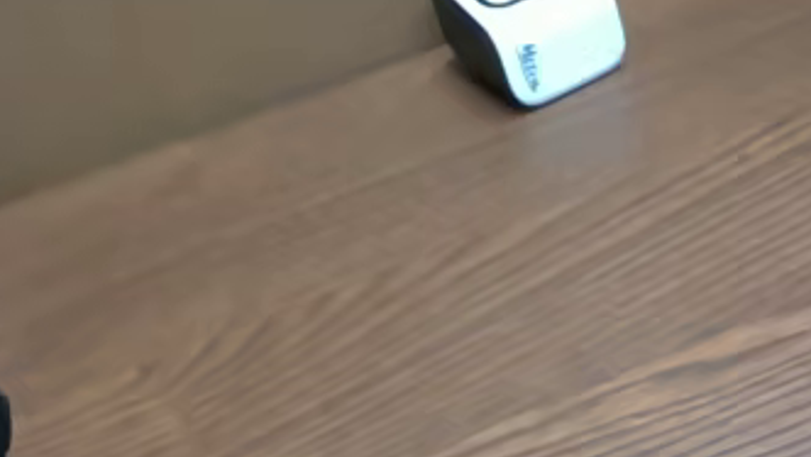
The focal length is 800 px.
the white barcode scanner separation from fingertips (centimeters): 43
